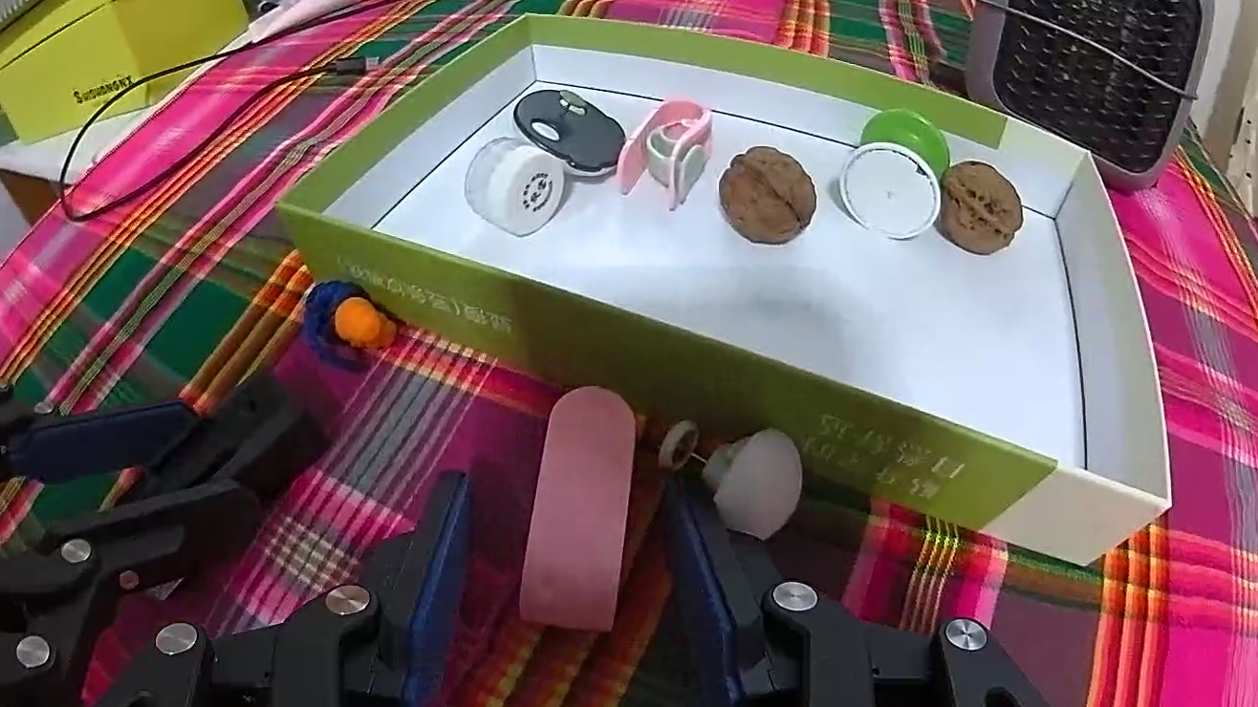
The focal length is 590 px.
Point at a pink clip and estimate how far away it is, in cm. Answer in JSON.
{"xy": [671, 144], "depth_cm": 18.7}
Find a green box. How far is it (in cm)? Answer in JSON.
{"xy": [150, 10], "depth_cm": 31.4}
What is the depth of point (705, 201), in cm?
18.7
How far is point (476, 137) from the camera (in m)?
0.225
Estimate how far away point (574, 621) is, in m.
0.099
